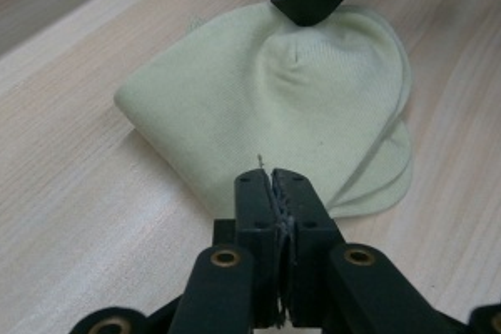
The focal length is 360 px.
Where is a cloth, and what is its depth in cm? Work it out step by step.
Location: (281, 94)
Edges: (122, 110), (399, 110)
Apparent span = 399 - 122 = 277 px
Actual span ≈ 10.1 cm
Distance = focal length × actual span / apparent span = 360 × 10.1 / 277 = 13.1 cm
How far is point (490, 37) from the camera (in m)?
0.184
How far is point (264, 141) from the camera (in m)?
0.117
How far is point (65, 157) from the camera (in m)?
0.133
